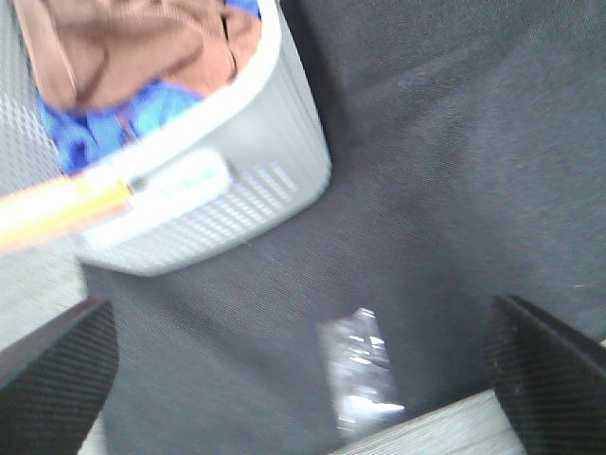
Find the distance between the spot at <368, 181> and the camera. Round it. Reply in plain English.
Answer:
From the viewpoint of this photo, the spot at <368, 181> is 43 centimetres away.
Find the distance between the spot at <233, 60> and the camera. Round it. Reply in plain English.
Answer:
From the viewpoint of this photo, the spot at <233, 60> is 44 centimetres away.
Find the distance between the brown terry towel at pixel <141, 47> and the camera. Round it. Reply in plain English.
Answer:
From the viewpoint of this photo, the brown terry towel at pixel <141, 47> is 44 centimetres away.
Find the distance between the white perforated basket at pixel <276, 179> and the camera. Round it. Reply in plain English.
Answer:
From the viewpoint of this photo, the white perforated basket at pixel <276, 179> is 36 centimetres away.
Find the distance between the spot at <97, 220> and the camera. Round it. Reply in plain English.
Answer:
From the viewpoint of this photo, the spot at <97, 220> is 30 centimetres away.
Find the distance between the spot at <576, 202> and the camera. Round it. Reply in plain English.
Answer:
From the viewpoint of this photo, the spot at <576, 202> is 37 centimetres away.
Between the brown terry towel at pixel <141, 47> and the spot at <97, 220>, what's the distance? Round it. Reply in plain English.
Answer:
The segment joining the brown terry towel at pixel <141, 47> and the spot at <97, 220> has a length of 21 centimetres.
